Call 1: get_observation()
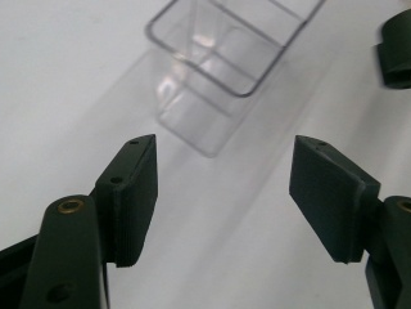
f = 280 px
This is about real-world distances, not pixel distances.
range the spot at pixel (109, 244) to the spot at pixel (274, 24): 27 centimetres.
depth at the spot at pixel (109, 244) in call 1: 7 centimetres.
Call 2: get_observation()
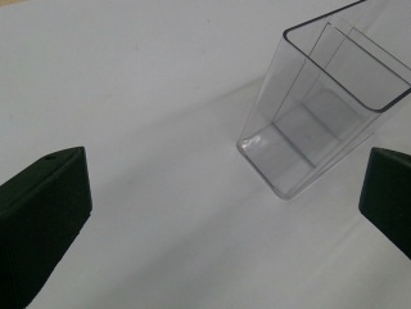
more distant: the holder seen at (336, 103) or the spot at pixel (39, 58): The spot at pixel (39, 58).
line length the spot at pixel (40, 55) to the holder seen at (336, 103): 24 centimetres.
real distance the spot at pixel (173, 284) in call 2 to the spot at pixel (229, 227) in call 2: 5 centimetres.
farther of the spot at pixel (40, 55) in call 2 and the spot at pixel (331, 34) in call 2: The spot at pixel (40, 55) in call 2.
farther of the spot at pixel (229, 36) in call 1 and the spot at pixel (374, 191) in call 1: The spot at pixel (229, 36) in call 1.
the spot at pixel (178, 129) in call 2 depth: 22 centimetres.
